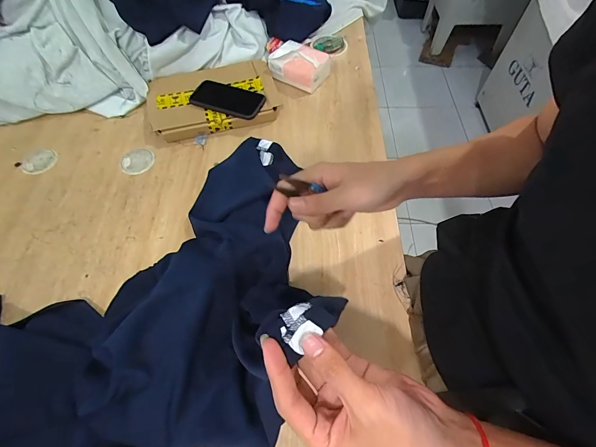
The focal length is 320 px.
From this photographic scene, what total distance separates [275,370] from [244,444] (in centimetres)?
19.0

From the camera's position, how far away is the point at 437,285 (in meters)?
0.401

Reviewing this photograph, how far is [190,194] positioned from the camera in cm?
60.3

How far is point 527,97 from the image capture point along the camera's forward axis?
1453 millimetres

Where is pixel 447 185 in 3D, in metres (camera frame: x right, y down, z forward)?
(0.181, -0.046, 0.382)

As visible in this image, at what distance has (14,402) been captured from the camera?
37.5cm

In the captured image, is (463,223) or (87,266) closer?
(463,223)

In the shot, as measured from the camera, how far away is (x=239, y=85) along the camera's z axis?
2.336 ft

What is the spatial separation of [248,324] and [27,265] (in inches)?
16.09

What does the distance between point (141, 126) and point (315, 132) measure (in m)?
0.390

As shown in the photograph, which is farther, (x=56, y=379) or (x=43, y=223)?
(x=43, y=223)

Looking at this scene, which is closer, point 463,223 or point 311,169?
point 311,169

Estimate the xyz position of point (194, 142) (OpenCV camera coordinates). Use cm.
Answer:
(-21.7, -17.1, 66.3)

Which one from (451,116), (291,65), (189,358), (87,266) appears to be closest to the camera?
(189,358)

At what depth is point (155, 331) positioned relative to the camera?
0.399m

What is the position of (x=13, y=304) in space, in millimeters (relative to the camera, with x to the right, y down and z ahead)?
(-440, 126, 489)

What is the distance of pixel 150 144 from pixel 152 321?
41.0cm

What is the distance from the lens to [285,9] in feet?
2.528

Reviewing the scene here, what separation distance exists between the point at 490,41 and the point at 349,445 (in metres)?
2.547

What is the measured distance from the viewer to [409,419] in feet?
0.740

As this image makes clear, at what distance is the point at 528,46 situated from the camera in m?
1.454

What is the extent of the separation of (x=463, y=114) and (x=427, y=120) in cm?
22.2

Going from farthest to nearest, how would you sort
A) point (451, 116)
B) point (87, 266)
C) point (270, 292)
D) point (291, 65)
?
1. point (451, 116)
2. point (291, 65)
3. point (87, 266)
4. point (270, 292)
